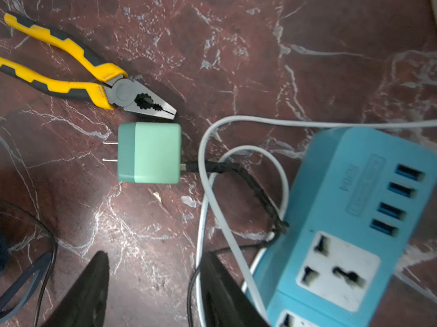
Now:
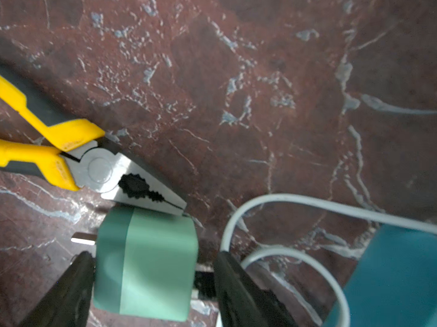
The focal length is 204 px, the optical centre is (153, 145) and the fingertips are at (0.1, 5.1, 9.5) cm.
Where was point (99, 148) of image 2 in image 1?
[124, 79]
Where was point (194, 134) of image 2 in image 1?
[183, 76]
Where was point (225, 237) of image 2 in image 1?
[204, 138]
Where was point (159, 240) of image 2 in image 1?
[157, 128]
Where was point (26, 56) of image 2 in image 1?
[83, 34]
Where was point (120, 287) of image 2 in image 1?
[133, 161]
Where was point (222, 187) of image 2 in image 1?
[203, 110]
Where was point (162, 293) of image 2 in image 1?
[161, 162]
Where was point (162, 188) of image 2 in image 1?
[161, 101]
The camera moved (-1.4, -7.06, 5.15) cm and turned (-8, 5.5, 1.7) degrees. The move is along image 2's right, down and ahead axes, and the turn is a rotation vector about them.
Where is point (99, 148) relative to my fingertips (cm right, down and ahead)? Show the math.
In image 1: (124, 79)
Lens distortion: small, but non-square pixels can throw off triangulation
Depth ≈ 9.6 cm
Right of the camera = (x - centre x) × depth / focal length = (99 - 153) × 9.6 / 204 = -2.5 cm
Down from the camera = (y - centre y) × depth / focal length = (148 - 145) × 9.6 / 204 = 0.1 cm
Offset = (right, down, depth) - fingertips = (-2.5, 0.1, 9.6) - (0.1, 5.1, 9.5) = (-2.6, -5.0, 0.1) cm
Would the fingertips close on that exact spot? no
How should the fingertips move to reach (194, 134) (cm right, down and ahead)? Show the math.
In image 1: (183, 76)
Lens distortion: small
Corrected for the turn = (183, 76) rotated by (8, -5.5, -1.7) degrees = (162, 43)
Parallax in y = 43 - 134 = -91 px
Pixels from centre = 43 - 145 = -102 px
Depth = (focal length × move down - pixels from centre × move ahead) / parallax = (204 × (-7.06) - (-102) × 5.15) / (-91) = (-1440.24 - (-525.3)) / (-91) = -914.94 / (-91) = 10.1 cm
Right of the camera = (x - centre x) × depth / focal length = (194 - 153) × 10.1 / 204 = 2.0 cm
Down from the camera = (y - centre y) × depth / focal length = (134 - 145) × 10.1 / 204 = -0.5 cm
Offset = (right, down, depth) - fingertips = (2.0, -0.5, 10.1) - (0.1, 5.1, 9.5) = (1.9, -5.6, 0.6) cm
Would the fingertips close on that exact spot? no
